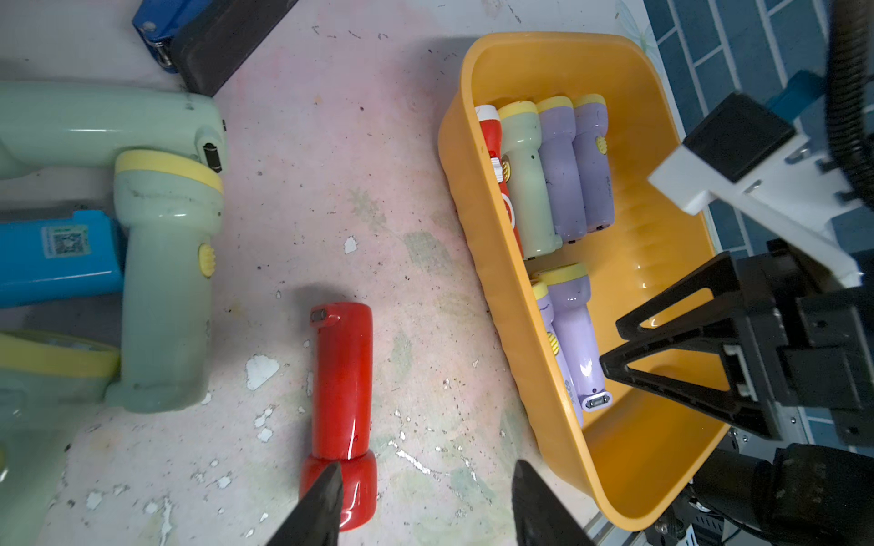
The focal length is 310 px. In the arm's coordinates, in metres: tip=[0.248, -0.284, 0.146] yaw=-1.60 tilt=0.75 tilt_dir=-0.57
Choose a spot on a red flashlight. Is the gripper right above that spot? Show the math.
Red flashlight: pixel (342, 377)
Going straight down, the gripper lands at: (355, 406)
Error right in the image ≈ -0.008 m
Error up in the image ≈ 0.016 m
Image right, in the arm's axes = (cos(yaw), sin(yaw)) = (cos(-1.60), sin(-1.60)) = (-0.029, -1.000)
Image up, in the arm's axes = (-sin(yaw), cos(yaw)) = (1.000, -0.029)
Move = error right × image right + error up × image up = -0.008 × (-0.029, -1.000) + 0.016 × (1.000, -0.029) = (0.016, 0.008) m
Target = tip + move = (0.248, -0.284) + (0.016, 0.008) = (0.264, -0.276) m
Distance to move = √(0.016² + 0.008²) = 0.018 m
Lined up (within 0.02 m)? 0.018 < 0.02, so yes
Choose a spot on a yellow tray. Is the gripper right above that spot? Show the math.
Yellow tray: pixel (662, 226)
Going straight down, the gripper lands at: (355, 406)
Error right in the image ≈ 0.322 m
Error up in the image ≈ 0.151 m
Image right, in the arm's axes = (cos(yaw), sin(yaw)) = (cos(-1.60), sin(-1.60)) = (-0.029, -1.000)
Image up, in the arm's axes = (-sin(yaw), cos(yaw)) = (1.000, -0.029)
Move = error right × image right + error up × image up = 0.322 × (-0.029, -1.000) + 0.151 × (1.000, -0.029) = (0.142, -0.326) m
Target = tip + move = (0.248, -0.284) + (0.142, -0.326) = (0.390, -0.610) m
Distance to move = √(0.142² + (-0.326)²) = 0.356 m
Lined up (within 0.02 m)? 0.356 ≥ 0.02, so no
